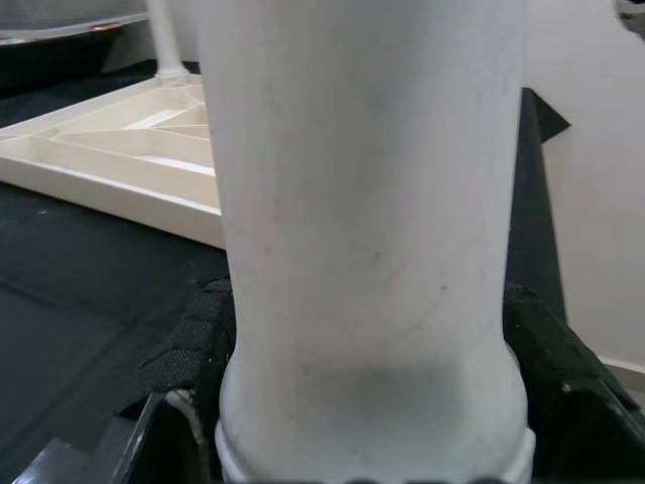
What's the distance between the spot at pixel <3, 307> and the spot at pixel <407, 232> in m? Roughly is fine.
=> 0.35 m.
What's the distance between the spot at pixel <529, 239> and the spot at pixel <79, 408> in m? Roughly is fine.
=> 0.35 m.
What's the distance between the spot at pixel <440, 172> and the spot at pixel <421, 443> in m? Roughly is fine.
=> 0.04 m.
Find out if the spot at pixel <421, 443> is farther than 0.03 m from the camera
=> Yes.
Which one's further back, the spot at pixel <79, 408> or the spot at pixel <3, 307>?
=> The spot at pixel <3, 307>.
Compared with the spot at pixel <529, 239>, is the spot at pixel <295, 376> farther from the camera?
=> No.
